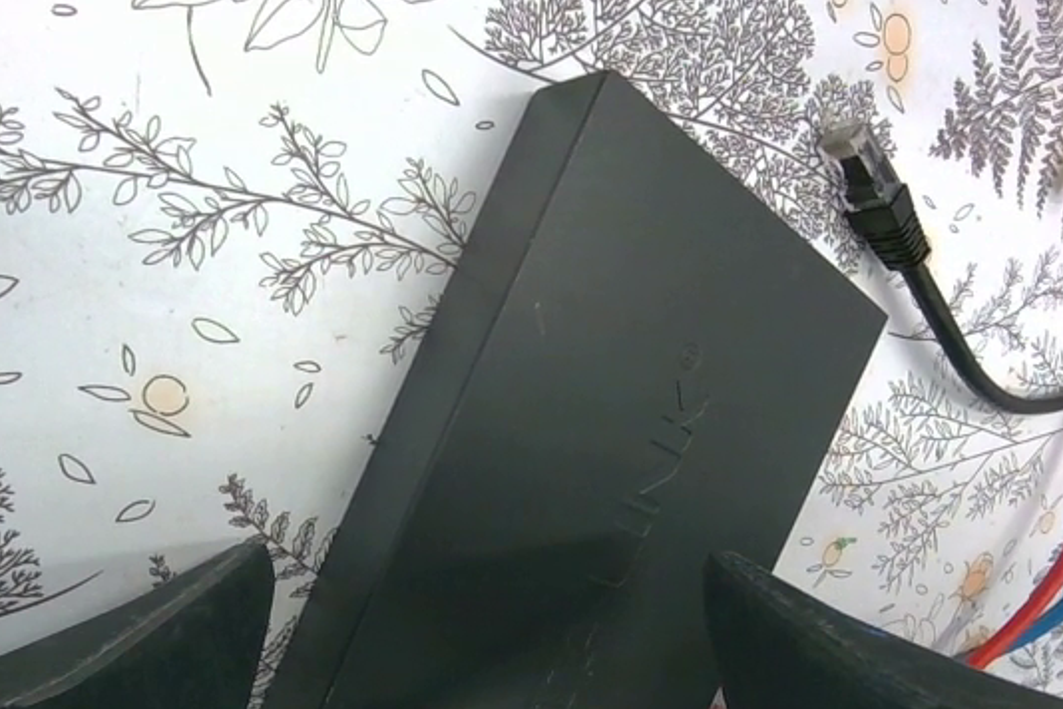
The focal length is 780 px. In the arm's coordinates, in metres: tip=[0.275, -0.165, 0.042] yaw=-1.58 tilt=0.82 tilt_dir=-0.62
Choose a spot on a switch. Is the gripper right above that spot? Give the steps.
Switch: at (570, 488)
Going straight down, the gripper lands at: (484, 567)
Gap right in the picture ~ 0.017 m
Gap up in the picture ~ 0.014 m
Picture right, in the arm's axes = (cos(yaw), sin(yaw)) = (cos(-1.58), sin(-1.58)) = (-0.009, -1.000)
Picture up, in the arm's axes = (-sin(yaw), cos(yaw)) = (1.000, -0.009)
Move = gap right * picture right + gap up * picture up = 0.017 * (-0.009, -1.000) + 0.014 * (1.000, -0.009) = (0.014, -0.017) m
New position = tip + move = (0.275, -0.165) + (0.014, -0.017) = (0.289, -0.182) m
Distance to move = sqrt(0.014**2 + (-0.017)**2) = 0.022 m
Lined up (within 0.02 m)? 0.022 >= 0.02, so no
